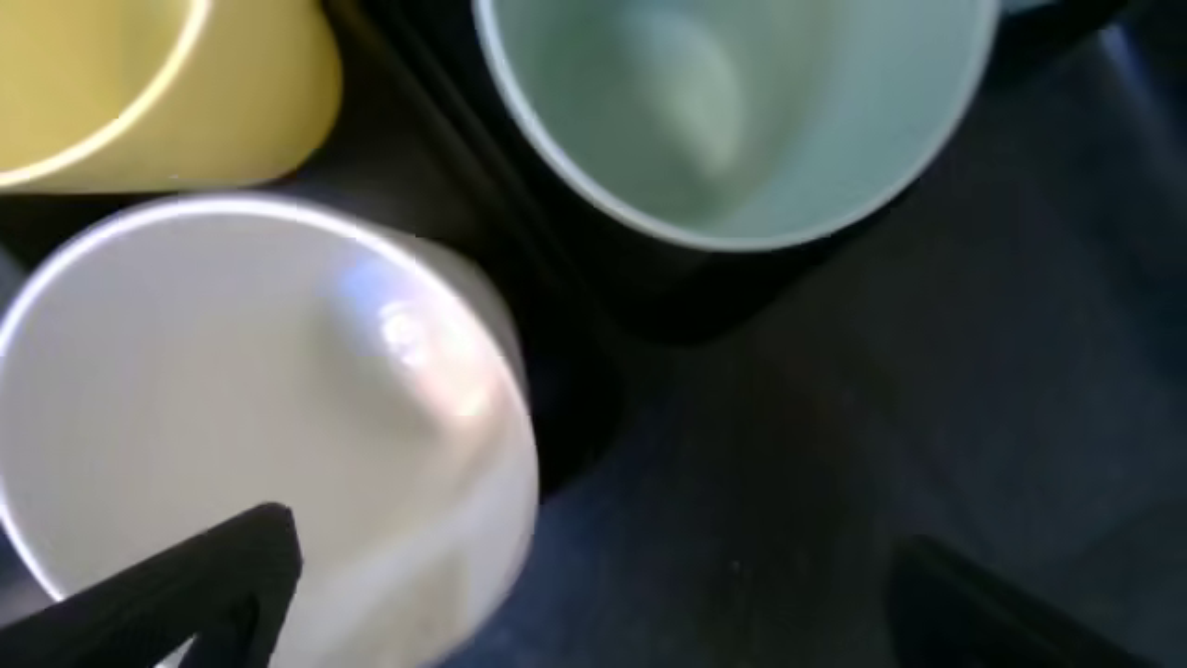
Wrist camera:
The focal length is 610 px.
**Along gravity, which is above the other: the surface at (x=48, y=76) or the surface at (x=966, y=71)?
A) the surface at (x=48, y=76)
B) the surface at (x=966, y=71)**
B)

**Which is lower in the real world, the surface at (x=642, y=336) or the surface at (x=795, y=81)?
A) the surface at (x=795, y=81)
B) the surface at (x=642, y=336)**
B)

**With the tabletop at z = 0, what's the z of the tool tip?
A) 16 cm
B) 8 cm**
B)

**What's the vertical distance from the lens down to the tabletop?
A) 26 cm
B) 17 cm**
B)

